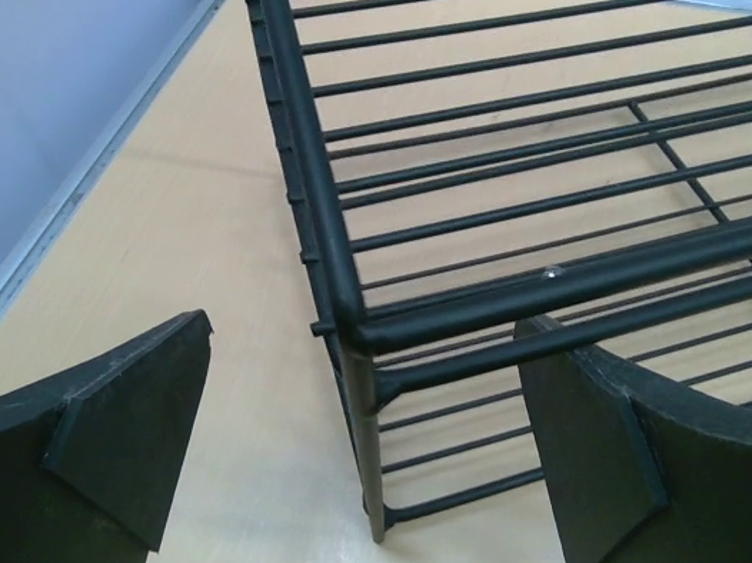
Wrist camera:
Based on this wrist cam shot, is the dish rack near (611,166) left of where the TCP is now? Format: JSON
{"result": false}
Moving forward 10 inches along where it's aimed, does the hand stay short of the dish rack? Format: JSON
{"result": false}
